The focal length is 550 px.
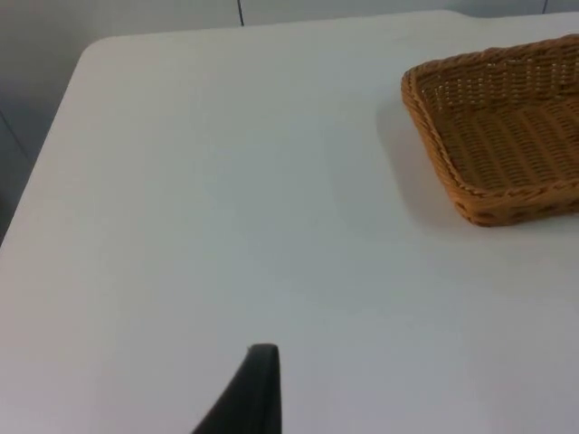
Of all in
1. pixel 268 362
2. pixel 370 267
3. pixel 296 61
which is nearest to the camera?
pixel 268 362

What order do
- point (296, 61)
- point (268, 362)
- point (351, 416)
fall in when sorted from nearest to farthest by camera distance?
point (268, 362) < point (351, 416) < point (296, 61)

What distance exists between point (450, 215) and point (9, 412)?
396 millimetres

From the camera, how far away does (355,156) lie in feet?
1.870

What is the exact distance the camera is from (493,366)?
41.2 cm

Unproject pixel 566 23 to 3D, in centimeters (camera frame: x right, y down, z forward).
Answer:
(34.3, -25.5, 70.2)

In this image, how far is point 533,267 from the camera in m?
0.469

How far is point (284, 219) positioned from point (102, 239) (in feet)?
0.558

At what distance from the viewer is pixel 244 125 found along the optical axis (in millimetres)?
616

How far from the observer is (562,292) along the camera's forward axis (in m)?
0.451

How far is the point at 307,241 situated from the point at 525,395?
0.212 m

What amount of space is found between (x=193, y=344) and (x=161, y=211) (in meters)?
0.154

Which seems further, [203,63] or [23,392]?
[203,63]

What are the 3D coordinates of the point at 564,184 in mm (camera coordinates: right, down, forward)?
(226, -35, 466)

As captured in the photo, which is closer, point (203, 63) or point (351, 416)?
point (351, 416)

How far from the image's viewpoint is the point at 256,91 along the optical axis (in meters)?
0.655

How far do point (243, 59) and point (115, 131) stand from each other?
189 millimetres

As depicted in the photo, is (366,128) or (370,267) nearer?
(370,267)

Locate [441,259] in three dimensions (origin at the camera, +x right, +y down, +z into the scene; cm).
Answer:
(12.8, 2.8, 47.9)

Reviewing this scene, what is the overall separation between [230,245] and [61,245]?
0.158 metres

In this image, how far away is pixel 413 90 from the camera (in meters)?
0.555

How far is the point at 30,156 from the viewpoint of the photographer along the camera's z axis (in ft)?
2.995

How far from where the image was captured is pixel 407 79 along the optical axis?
0.575 metres
